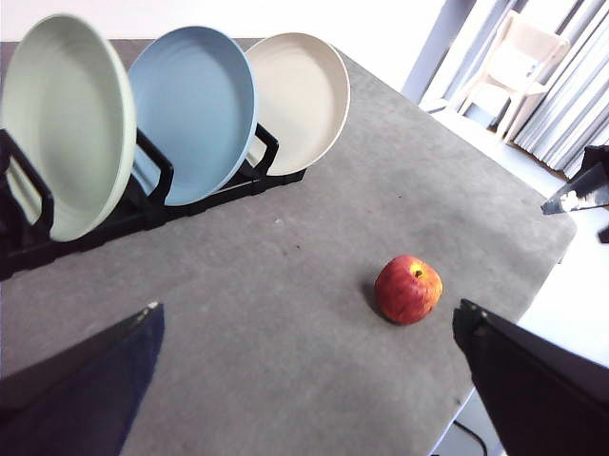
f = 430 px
Input: Can you tell whether the apple at (x=406, y=285) is broader than 150 mm?
A: No B: Yes
Output: A
Input: How far is the apple at (x=406, y=285) from me, looking through this camera?
A: 326 mm B: 467 mm
Output: B
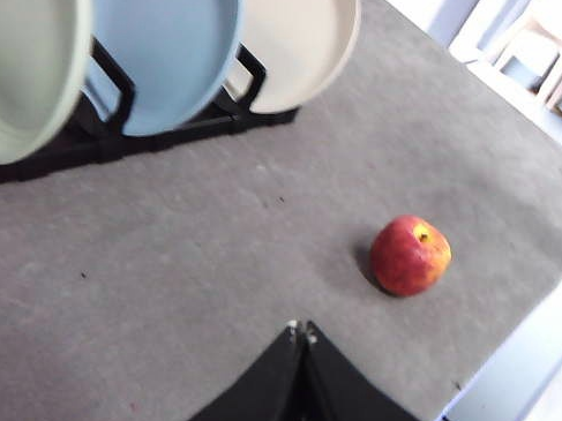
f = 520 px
Input: How far is the apple at (x=410, y=253) from me, looking through this camera?
A: 694 mm B: 1025 mm C: 1513 mm D: 470 mm
Output: D
